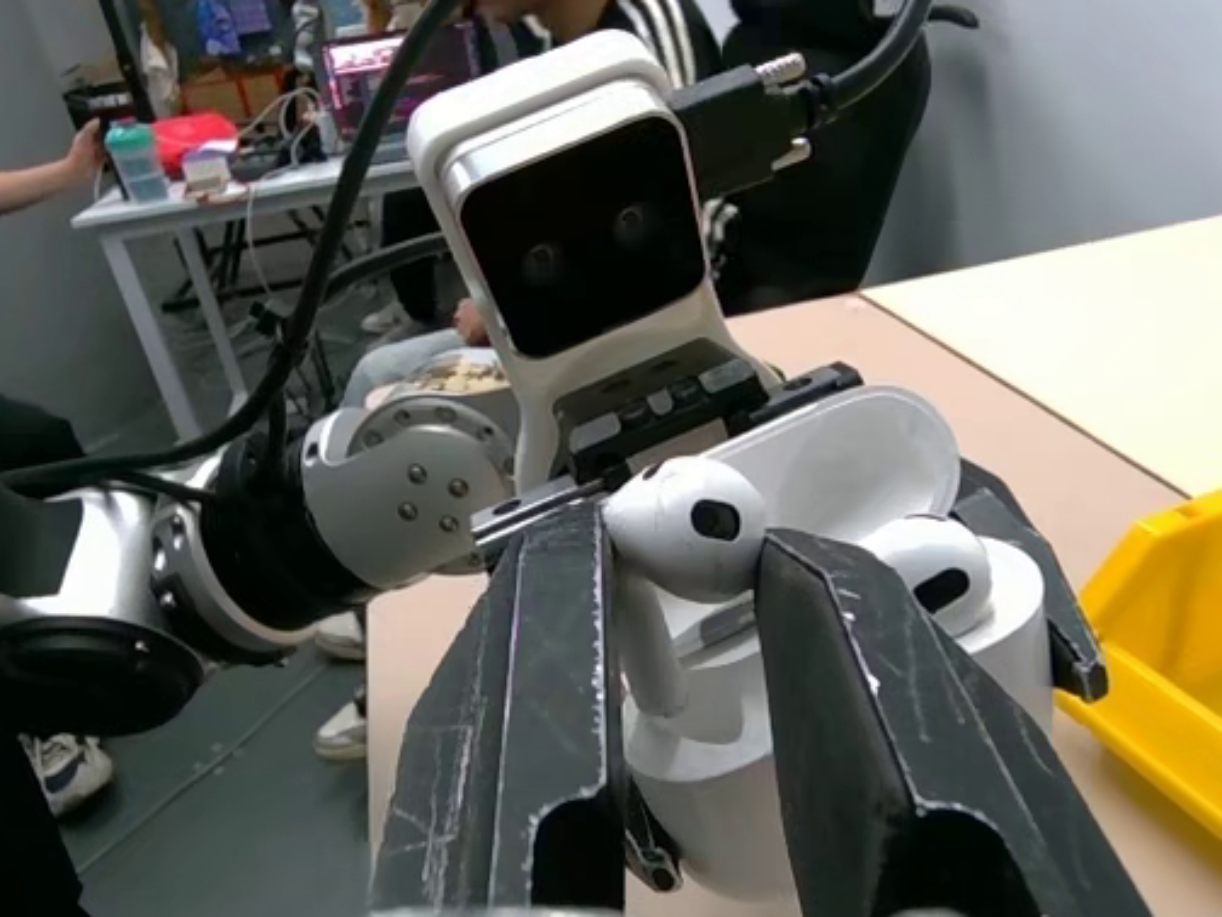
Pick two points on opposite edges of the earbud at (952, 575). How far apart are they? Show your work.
Physical size ~ 1.4 cm
Edges: (901, 520), (989, 615)
Apparent size = sqrt((989 - 901)**2 + (615 - 520)**2) = 129 px
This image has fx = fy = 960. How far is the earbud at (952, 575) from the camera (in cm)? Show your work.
Distance = focal length * physical size / apparent size = 960 * 1.4 / 129 = 10.4 cm
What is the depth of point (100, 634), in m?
0.270
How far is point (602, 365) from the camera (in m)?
0.182
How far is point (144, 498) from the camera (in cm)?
29.7
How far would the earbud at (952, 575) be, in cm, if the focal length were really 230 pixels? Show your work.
Distance = focal length * physical size / apparent size = 230 * 1.4 / 129 = 2.5 cm
